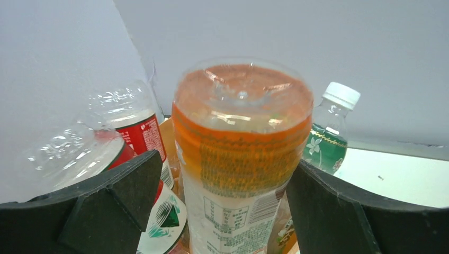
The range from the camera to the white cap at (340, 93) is 20.2 cm.
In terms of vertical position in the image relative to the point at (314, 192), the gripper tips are further up.
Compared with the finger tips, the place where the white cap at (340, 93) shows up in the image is higher.
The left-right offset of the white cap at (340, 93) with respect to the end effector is 10.4 cm right.
